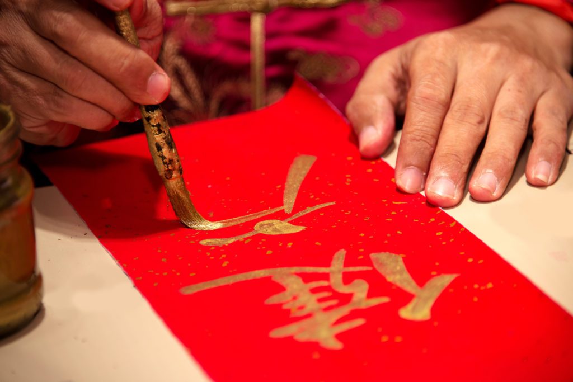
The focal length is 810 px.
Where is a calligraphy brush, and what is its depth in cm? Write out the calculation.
Position in the image: (164, 147)
Edges: (116, 13), (193, 228)
Size in the image = sqrt((193 - 116)^2 + (228 - 13)^2) = 228 px
Physical size ≈ 12.5 cm
Depth = focal length * physical size / size in the image = 810 * 12.5 / 228 = 44.4 cm
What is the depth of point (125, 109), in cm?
45.2
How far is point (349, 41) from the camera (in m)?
0.636
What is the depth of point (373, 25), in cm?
64.2
